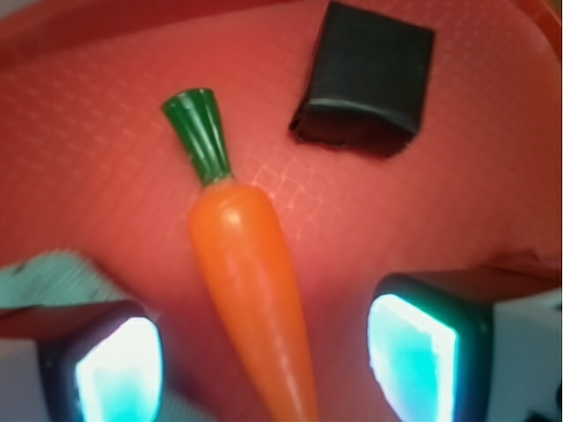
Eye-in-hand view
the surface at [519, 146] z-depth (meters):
0.120
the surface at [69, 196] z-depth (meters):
0.107
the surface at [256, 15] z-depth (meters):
0.119
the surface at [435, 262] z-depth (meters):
0.112
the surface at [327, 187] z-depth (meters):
0.113
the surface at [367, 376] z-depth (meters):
0.106
